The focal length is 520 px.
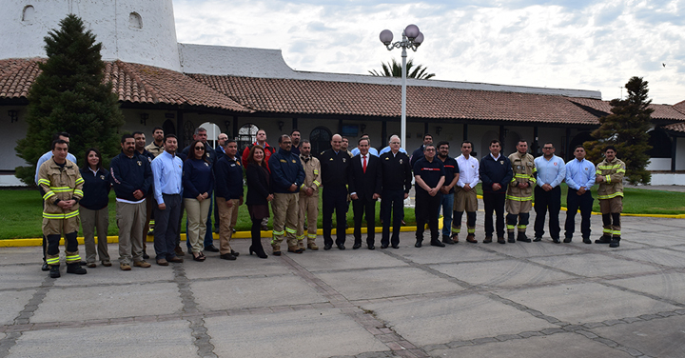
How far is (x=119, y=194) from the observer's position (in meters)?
7.41

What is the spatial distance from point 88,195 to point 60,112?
321 inches

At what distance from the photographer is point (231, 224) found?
944cm

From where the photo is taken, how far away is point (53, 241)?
6.89m

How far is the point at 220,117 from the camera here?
2473cm

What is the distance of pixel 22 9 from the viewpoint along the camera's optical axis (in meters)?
22.2

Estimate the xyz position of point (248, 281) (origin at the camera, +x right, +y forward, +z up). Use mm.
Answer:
(-1234, 6891, -1346)

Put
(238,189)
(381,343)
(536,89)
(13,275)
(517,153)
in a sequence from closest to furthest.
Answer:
1. (381,343)
2. (13,275)
3. (238,189)
4. (517,153)
5. (536,89)

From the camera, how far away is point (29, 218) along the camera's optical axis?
11750mm

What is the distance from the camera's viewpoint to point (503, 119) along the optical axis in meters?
27.9

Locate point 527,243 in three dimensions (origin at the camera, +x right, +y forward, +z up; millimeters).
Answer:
(3557, 10062, -1234)

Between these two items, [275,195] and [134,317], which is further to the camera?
[275,195]

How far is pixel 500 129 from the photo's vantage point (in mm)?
29766

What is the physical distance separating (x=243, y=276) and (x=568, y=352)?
4.22 m

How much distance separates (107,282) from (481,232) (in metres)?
7.58

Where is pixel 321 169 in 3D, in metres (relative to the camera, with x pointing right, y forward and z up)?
(-0.38, 9.30, 0.18)

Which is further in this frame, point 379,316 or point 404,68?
point 404,68

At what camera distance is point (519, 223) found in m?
10.1

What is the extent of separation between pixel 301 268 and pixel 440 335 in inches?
124

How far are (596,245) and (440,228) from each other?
131 inches

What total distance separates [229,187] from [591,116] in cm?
2817

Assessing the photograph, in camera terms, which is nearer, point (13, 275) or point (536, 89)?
point (13, 275)

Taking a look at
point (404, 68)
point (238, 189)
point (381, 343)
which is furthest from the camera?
point (404, 68)
